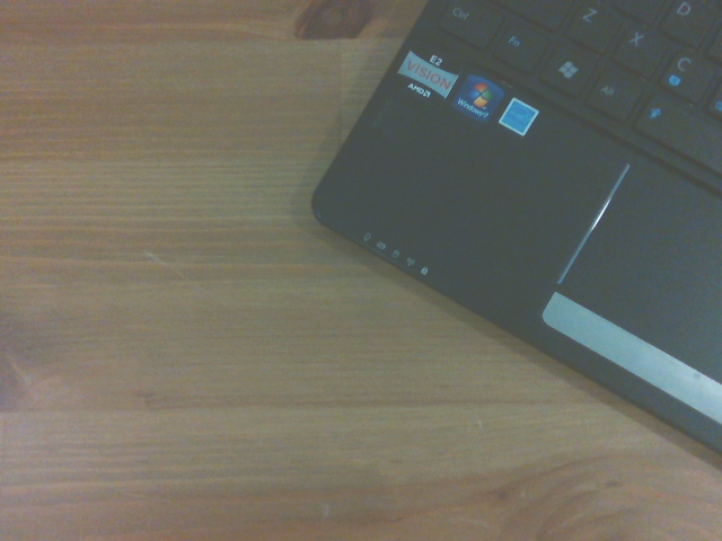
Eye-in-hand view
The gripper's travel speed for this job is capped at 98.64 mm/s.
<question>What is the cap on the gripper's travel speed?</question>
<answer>The gripper's travel speed is capped at 98.64 mm/s.</answer>
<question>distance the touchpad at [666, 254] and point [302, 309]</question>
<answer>Around 11.9 cm.</answer>
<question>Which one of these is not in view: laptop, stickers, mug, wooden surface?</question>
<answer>Mug</answer>
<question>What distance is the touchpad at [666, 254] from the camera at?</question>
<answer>The depth is 21.9 cm.</answer>
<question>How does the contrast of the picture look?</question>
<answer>The picture looks hazy and washed out, with low contrast.</answer>
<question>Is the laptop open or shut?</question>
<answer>Open</answer>
